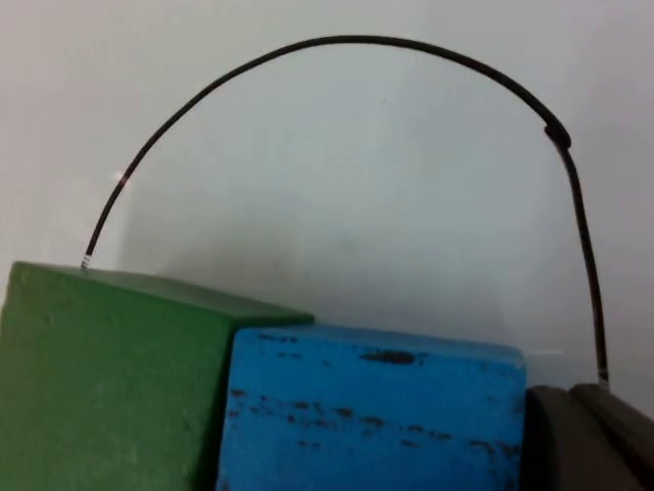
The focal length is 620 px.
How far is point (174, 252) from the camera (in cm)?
18.6
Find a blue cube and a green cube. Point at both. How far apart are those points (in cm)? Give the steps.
Blue cube: pixel (368, 410), depth ≈ 11.1 cm
Green cube: pixel (103, 380), depth ≈ 12.8 cm
Offset in the image plane ≈ 5.3 cm
Depth offset = 12.8 - 11.1 = 1.7 cm
Total distance = √(offset in the image plane² + depth offset²) = √(5.3² + 1.7²) = 5.6 cm
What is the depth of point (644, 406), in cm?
14.7
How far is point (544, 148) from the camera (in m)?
0.161
